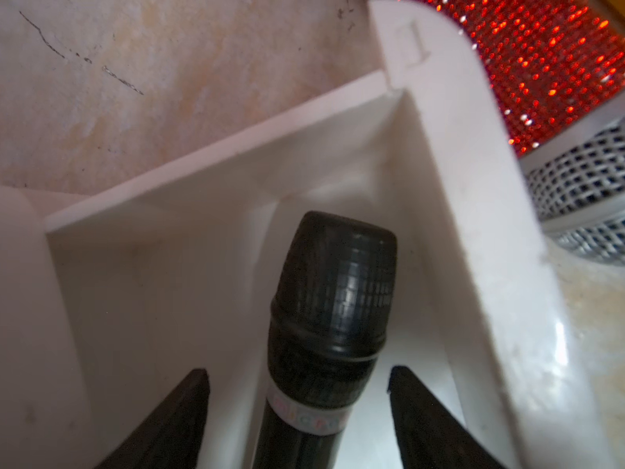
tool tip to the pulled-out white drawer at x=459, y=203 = 3 inches
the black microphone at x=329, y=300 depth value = 3 inches
